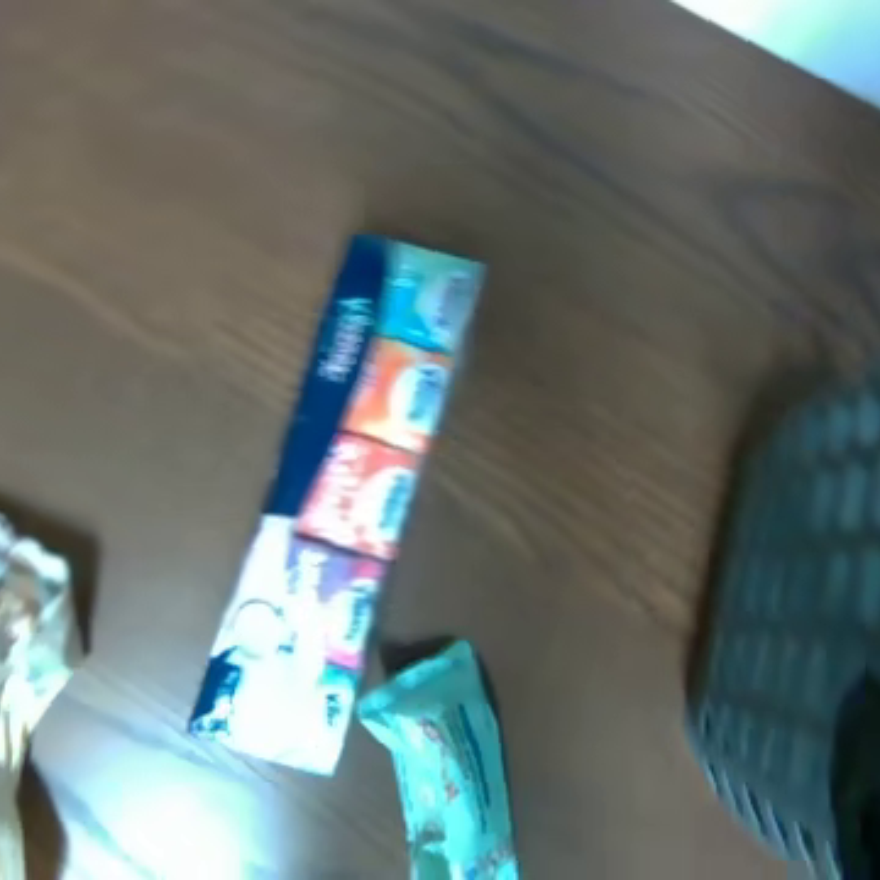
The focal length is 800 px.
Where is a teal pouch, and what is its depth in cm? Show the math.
Location: (429, 719)
Opposite edges: (399, 789), (501, 755)
Apparent size = sqrt((501 - 399)^2 + (789 - 755)^2) = 108 px
Real size ≈ 5.6 cm
Distance from the camera = focal length * real size / apparent size = 800 * 5.6 / 108 = 41.5 cm
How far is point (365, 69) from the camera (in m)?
0.494
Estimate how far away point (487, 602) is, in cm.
44.5
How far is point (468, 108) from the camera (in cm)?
49.1
